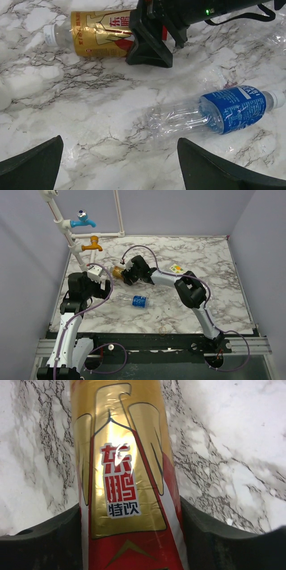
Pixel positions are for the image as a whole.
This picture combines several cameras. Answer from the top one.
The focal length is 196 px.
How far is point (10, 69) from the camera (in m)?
0.32
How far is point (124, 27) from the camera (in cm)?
26.9
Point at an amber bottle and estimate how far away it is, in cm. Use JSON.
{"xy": [99, 33], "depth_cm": 27.2}
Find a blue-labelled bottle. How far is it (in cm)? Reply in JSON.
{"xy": [231, 111], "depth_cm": 26.2}
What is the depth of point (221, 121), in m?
0.26
